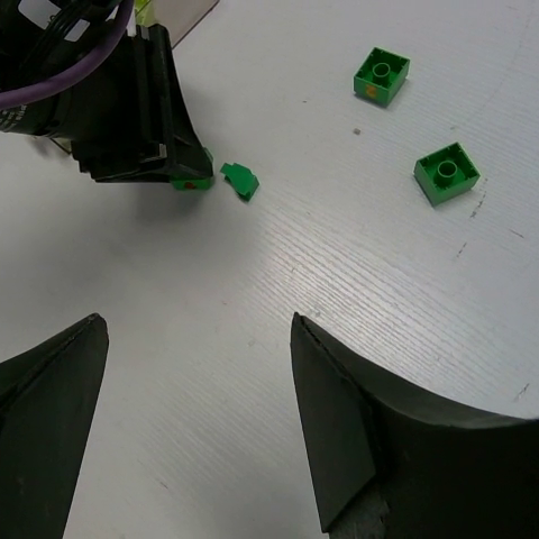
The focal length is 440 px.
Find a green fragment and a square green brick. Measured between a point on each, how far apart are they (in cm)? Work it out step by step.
Green fragment: at (237, 174), depth ≈ 37.3 cm
Square green brick: at (380, 78), depth ≈ 35.3 cm
Difference across the image ≈ 13.6 cm
Depth difference = 37.3 − 35.3 = 2.0 cm
Straight-line distance = √(difference across the image² + depth difference²) = √(13.6² + 2.0²) = 13.7 cm
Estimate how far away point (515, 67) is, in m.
0.344
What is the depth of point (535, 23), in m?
0.347
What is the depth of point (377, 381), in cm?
9.0
